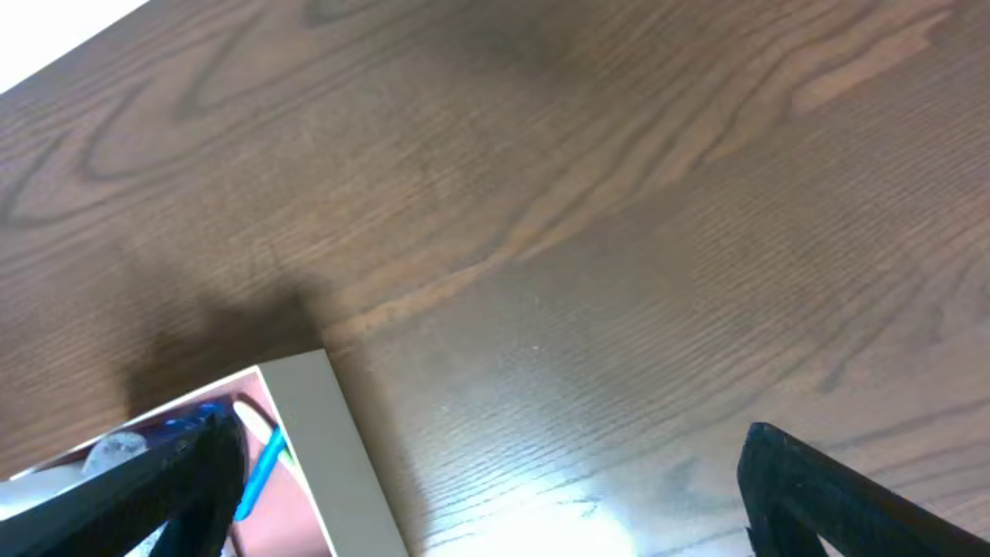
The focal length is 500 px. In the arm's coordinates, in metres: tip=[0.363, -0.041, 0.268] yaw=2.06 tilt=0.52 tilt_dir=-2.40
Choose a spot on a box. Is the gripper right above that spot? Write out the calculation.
Box: pixel (320, 515)
Where the gripper would land: (545, 351)
Offset right in the image ≈ -0.133 m
Offset up in the image ≈ -0.096 m
Image right, in the arm's axes = (cos(yaw), sin(yaw)) = (cos(2.06), sin(2.06)) = (-0.470, 0.883)
Image up, in the arm's axes = (-sin(yaw), cos(yaw)) = (-0.883, -0.470)
Move = offset right × image right + offset up × image up = -0.133 × (-0.470, 0.883) + (-0.096) × (-0.883, -0.470) = (0.147, -0.072) m
Goal = tip + move = (0.363, -0.041) + (0.147, -0.072) = (0.510, -0.113) m
Distance to move = √(0.147² + (-0.072)²) = 0.164 m
Lined up (within 0.02 m)? 0.164 ≥ 0.02, so no
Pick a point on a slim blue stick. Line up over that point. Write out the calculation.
Slim blue stick: pixel (263, 458)
Where the gripper would land: (545, 351)
Offset right in the image ≈ -0.215 m
Offset up in the image ≈ -0.085 m
Image right, in the arm's axes = (cos(yaw), sin(yaw)) = (cos(2.06), sin(2.06)) = (-0.470, 0.883)
Image up, in the arm's axes = (-sin(yaw), cos(yaw)) = (-0.883, -0.470)
Move = offset right × image right + offset up × image up = -0.215 × (-0.470, 0.883) + (-0.085) × (-0.883, -0.470) = (0.176, -0.150) m
Goal = tip + move = (0.363, -0.041) + (0.176, -0.150) = (0.539, -0.191) m
Distance to move = √(0.176² + (-0.150)²) = 0.231 m
Lined up to begin with (within 0.02 m)? 0.231 ≥ 0.02, so no
